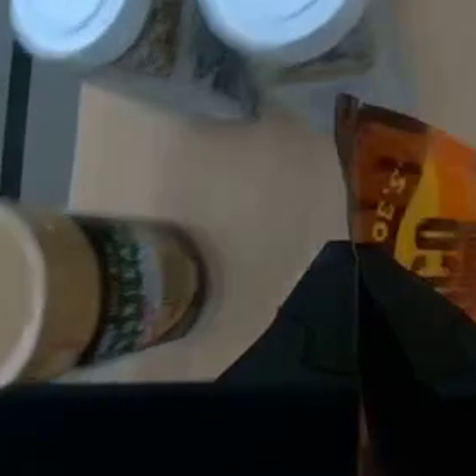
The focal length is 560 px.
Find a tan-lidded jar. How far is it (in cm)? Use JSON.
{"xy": [38, 293], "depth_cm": 14.9}
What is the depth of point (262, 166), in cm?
24.7
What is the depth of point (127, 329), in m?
0.183
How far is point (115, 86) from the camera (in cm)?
18.7
